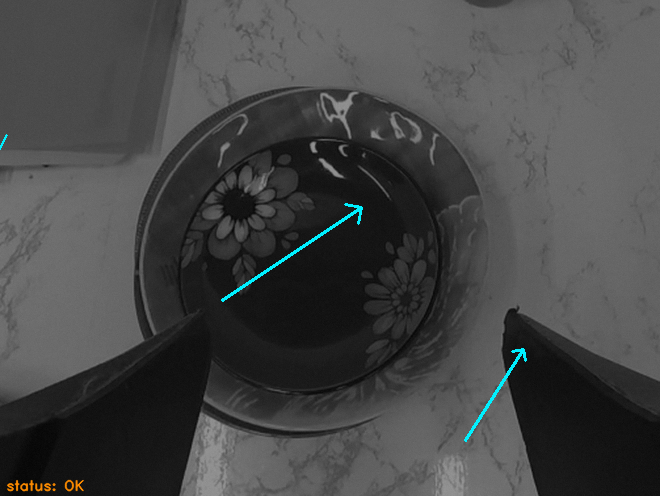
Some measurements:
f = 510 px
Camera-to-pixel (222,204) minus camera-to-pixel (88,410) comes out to 24.7 cm.
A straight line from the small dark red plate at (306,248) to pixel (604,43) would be 27.8 cm long.
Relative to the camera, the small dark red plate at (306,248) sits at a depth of 32.3 cm.
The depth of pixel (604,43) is 37.8 cm.
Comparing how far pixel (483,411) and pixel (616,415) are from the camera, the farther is pixel (483,411).
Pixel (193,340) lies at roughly 13.6 cm from the camera.
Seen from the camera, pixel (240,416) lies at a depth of 28.9 cm.
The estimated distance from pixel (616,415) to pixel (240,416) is 23.9 cm.
